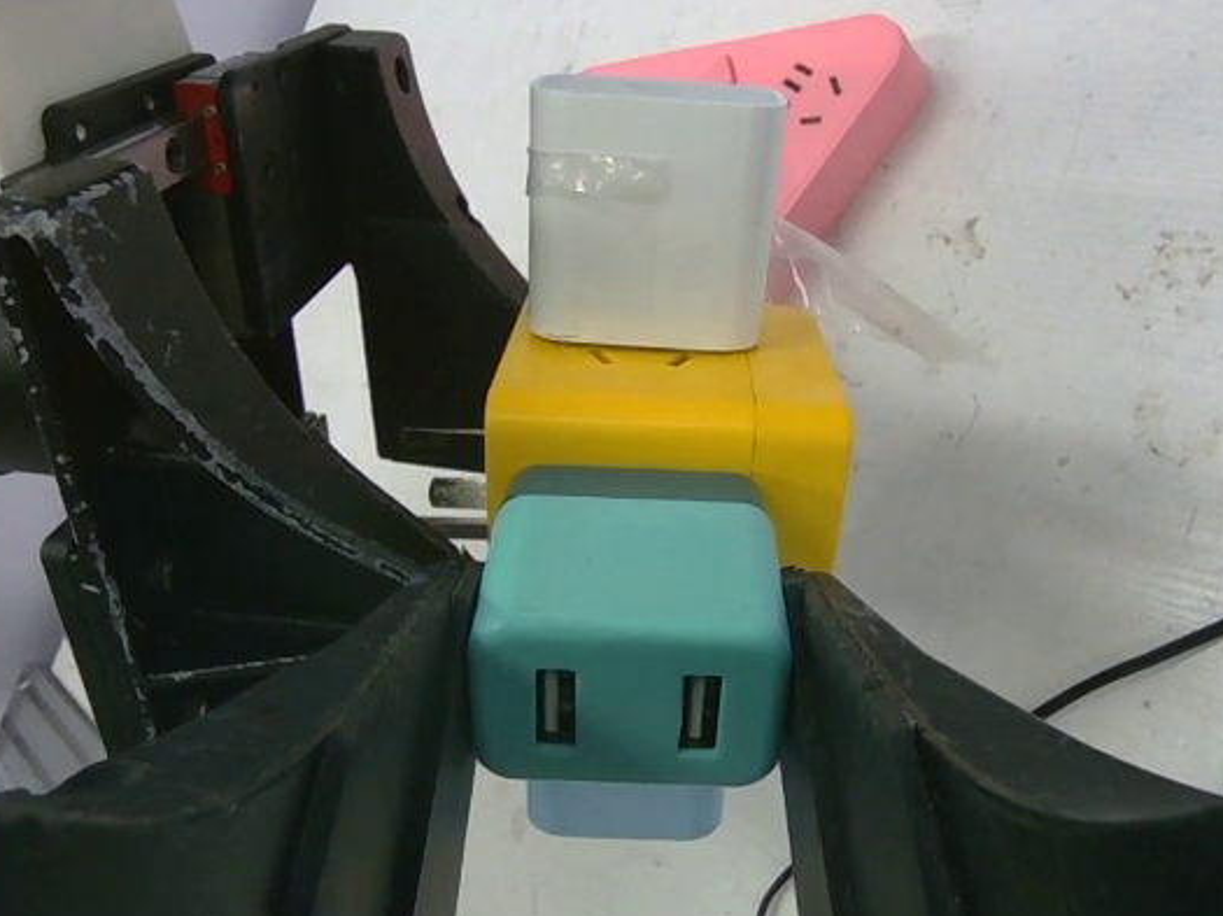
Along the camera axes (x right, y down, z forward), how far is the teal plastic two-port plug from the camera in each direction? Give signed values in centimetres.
(-0.2, 2.3, 12.1)
